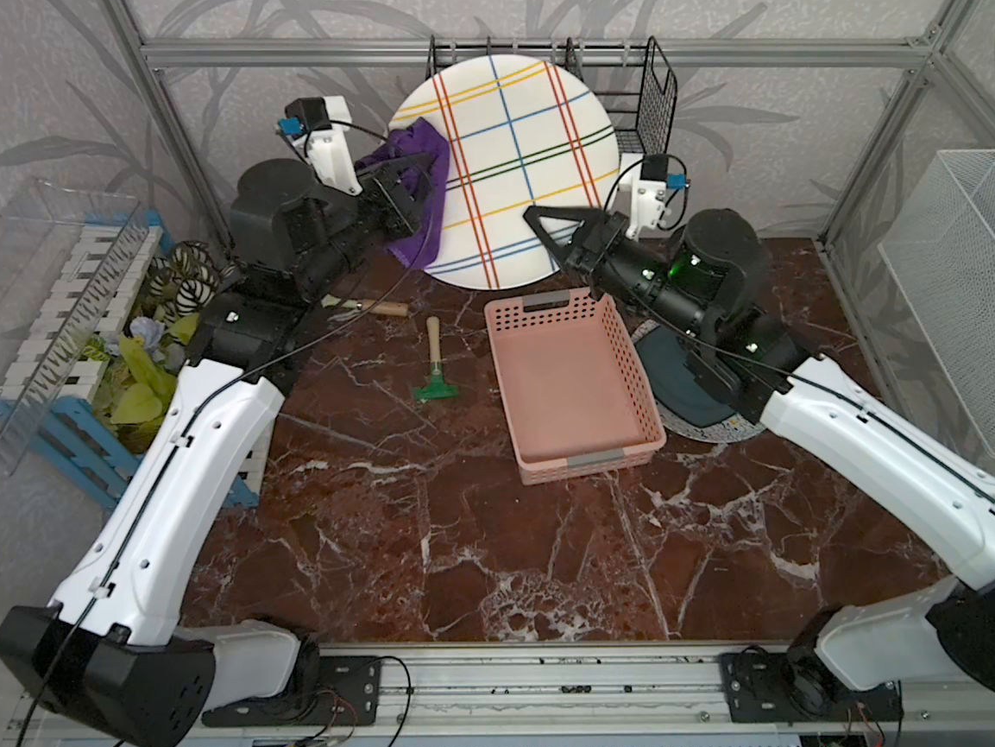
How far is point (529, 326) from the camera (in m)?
1.07
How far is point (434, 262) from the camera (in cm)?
63.3
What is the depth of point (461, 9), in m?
0.93
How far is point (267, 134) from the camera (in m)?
1.09
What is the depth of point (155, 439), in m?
0.44
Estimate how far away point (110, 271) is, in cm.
72.4
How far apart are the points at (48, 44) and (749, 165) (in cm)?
108.2
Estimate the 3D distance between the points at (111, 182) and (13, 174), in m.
0.19
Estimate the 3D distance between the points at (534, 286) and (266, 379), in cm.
26.5
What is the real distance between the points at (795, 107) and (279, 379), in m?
0.96
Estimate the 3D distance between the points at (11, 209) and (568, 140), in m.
0.64
